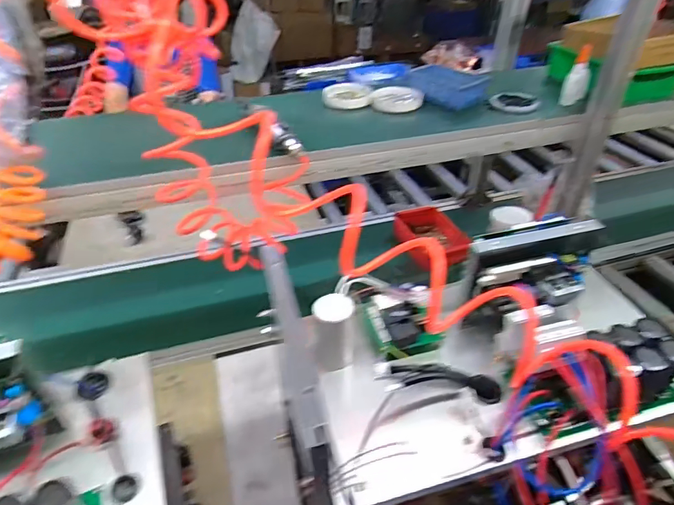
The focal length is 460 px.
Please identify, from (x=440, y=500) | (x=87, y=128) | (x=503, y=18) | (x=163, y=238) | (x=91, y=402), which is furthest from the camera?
(x=163, y=238)

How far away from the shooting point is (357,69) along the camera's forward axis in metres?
2.175

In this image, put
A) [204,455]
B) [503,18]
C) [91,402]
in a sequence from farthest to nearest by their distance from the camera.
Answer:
[503,18] → [204,455] → [91,402]

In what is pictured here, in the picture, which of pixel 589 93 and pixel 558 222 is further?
pixel 589 93

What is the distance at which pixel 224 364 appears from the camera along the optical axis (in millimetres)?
936

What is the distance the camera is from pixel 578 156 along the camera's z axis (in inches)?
39.55

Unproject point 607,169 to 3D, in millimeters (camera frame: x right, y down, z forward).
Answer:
(1044, -320, 1770)

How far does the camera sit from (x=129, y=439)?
0.502 m

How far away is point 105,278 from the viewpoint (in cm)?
121.4

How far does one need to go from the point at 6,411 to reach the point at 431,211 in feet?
3.467

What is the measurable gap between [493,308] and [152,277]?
0.927 metres

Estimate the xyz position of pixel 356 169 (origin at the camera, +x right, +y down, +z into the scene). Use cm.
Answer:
(3.6, -15.3, 84.8)

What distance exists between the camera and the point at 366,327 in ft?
2.060

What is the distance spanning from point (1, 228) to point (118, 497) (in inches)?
16.81

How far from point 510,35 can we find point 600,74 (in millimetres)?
284

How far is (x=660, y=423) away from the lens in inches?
34.76

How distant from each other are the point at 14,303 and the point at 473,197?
4.314 feet

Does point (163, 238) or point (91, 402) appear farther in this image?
point (163, 238)

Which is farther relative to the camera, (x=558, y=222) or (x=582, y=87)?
(x=582, y=87)

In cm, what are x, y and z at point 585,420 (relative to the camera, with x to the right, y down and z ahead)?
(27.2, 18.5, 50.2)

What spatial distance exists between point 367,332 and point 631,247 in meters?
1.117

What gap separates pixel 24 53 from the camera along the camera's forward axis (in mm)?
554

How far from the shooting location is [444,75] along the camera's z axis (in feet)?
3.175
